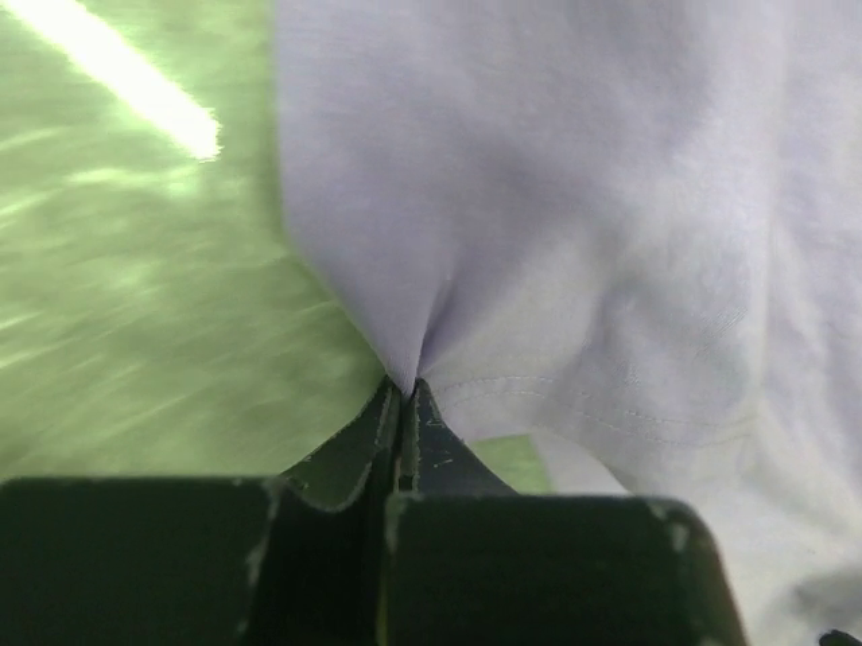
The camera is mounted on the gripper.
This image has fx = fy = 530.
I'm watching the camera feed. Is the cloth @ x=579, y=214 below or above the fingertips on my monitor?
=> Above
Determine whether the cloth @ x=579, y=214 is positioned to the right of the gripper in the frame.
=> Yes
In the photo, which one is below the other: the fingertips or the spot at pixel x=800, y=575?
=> The spot at pixel x=800, y=575
